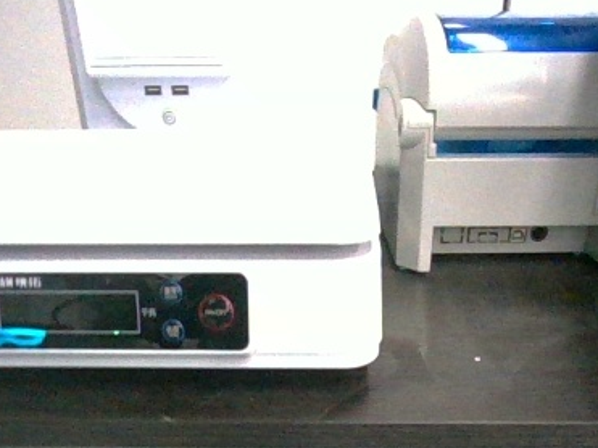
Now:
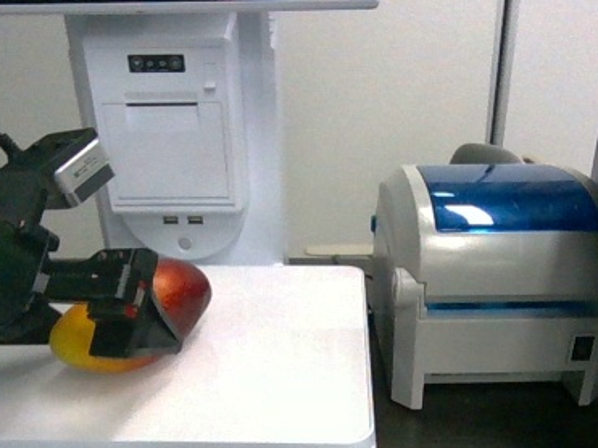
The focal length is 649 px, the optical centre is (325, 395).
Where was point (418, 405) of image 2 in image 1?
[425, 266]
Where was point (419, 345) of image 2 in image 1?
[428, 191]
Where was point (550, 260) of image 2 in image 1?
[576, 84]
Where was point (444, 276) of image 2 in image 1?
[456, 103]
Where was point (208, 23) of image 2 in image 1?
out of view
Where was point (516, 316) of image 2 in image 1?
[537, 156]
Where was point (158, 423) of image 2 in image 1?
[122, 214]
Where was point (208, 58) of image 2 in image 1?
out of view
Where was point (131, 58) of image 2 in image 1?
out of view
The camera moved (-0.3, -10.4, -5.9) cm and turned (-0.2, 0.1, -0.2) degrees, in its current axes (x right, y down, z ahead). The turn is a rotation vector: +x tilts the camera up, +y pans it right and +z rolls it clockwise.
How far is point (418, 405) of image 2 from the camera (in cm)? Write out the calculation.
Same point in image 1: (425, 266)
Lens distortion: small
Corrected for the turn = (425, 266) rotated by (0.2, -0.1, 0.2) degrees = (424, 264)
Parallax in y = 264 - 405 = -141 px
Pixels from centre = 264 - 395 = -131 px
Depth = (focal length * move down - pixels from centre * move ahead) / parallax = (649 * (-10.4) - (-131) * (-5.9)) / (-141) = (-6749.6 - 772.9) / (-141) = -7522.5 / (-141) = 53.4 cm
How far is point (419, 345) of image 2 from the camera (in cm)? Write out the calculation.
Same point in image 1: (428, 191)
Lens distortion: small
Corrected for the turn = (428, 191) rotated by (0.2, -0.1, 0.2) degrees = (428, 189)
Parallax in y = 189 - 345 = -156 px
Pixels from centre = 189 - 395 = -206 px
Depth = (focal length * move down - pixels from centre * move ahead) / parallax = (649 * (-10.4) - (-206) * (-5.9)) / (-156) = (-6749.6 - 1215.4) / (-156) = -7965 / (-156) = 51.1 cm
